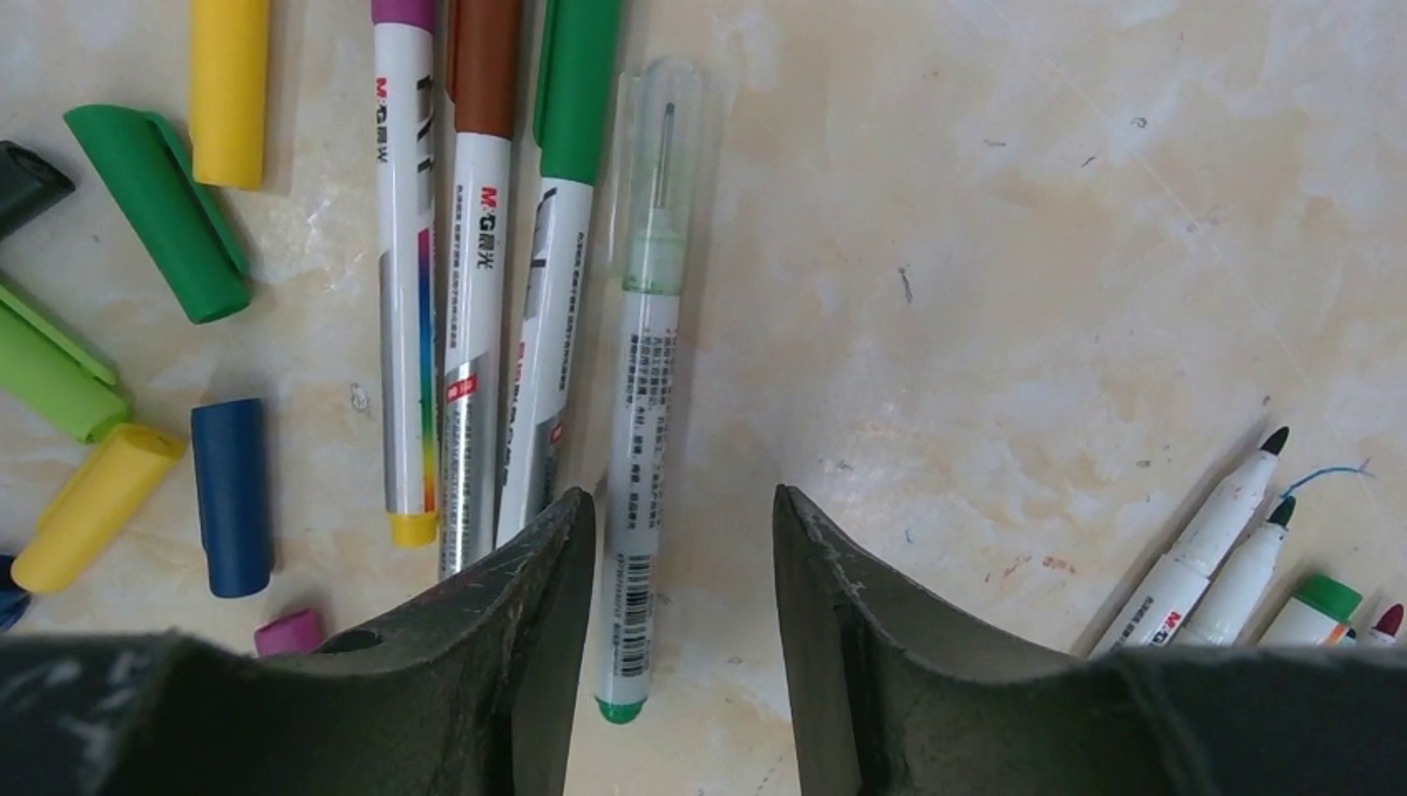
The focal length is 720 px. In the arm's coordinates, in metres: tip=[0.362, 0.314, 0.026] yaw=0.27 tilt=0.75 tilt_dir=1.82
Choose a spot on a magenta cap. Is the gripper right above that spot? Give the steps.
Magenta cap: pixel (291, 634)
Spot straight below the gripper: (685, 494)
Offset right in the picture ≈ -0.082 m
Offset up in the picture ≈ -0.028 m
Picture right, in the arm's axes = (cos(yaw), sin(yaw)) = (cos(0.27), sin(0.27)) = (0.964, 0.267)
Picture up, in the arm's axes = (-sin(yaw), cos(yaw)) = (-0.267, 0.964)
Move = offset right × picture right + offset up × picture up = -0.082 × (0.964, 0.267) + (-0.028) × (-0.267, 0.964) = (-0.072, -0.049) m
Goal = tip + move = (0.362, 0.314) + (-0.072, -0.049) = (0.290, 0.265) m
Distance to move = √((-0.072)² + (-0.049)²) = 0.087 m
Lined up (within 0.02 m)? 0.087 ≥ 0.02, so no
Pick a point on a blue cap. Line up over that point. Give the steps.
Blue cap: pixel (226, 423)
Spot straight below the gripper: (685, 494)
Offset right in the picture ≈ -0.090 m
Offset up in the picture ≈ 0.017 m
Picture right, in the arm's axes = (cos(yaw), sin(yaw)) = (cos(0.27), sin(0.27)) = (0.964, 0.267)
Picture up, in the arm's axes = (-sin(yaw), cos(yaw)) = (-0.267, 0.964)
Move = offset right × picture right + offset up × picture up = -0.090 × (0.964, 0.267) + 0.017 × (-0.267, 0.964) = (-0.091, -0.008) m
Goal = tip + move = (0.362, 0.314) + (-0.091, -0.008) = (0.271, 0.306) m
Distance to move = √((-0.091)² + (-0.008)²) = 0.091 m
Lined up to begin with (within 0.02 m)? 0.091 ≥ 0.02, so no
